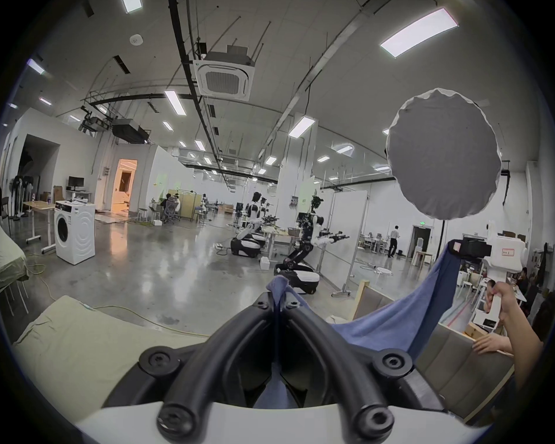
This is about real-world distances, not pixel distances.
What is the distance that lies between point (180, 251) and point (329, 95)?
6.050 m

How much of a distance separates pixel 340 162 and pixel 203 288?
7979 mm

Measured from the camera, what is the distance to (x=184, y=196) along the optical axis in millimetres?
6369

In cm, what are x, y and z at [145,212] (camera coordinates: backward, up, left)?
(-491.3, 36.0, 490.9)

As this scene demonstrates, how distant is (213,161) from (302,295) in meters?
7.089

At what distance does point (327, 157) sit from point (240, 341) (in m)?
8.258

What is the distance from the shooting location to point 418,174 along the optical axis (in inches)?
30.86

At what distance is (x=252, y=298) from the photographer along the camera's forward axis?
2064 mm

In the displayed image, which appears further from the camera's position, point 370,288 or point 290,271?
point 290,271

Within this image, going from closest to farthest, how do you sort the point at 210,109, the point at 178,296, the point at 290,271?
the point at 178,296
the point at 290,271
the point at 210,109

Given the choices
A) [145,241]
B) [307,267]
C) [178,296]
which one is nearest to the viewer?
[178,296]

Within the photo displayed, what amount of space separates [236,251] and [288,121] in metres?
5.327

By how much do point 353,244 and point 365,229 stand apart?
21.843ft

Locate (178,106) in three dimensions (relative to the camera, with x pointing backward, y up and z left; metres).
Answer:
(-3.005, 2.914, 2.482)

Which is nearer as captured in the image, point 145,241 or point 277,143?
point 145,241

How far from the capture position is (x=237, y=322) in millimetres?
71

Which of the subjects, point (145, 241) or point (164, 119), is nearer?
point (145, 241)

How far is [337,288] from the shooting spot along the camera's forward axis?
2.689m

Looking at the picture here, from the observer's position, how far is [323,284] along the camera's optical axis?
2916mm

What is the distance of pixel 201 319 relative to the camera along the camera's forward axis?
138.6cm

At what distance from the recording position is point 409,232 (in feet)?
20.890

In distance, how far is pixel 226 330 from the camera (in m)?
0.064

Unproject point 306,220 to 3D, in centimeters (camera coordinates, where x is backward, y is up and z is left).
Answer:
(-248.3, 2.4, -43.5)
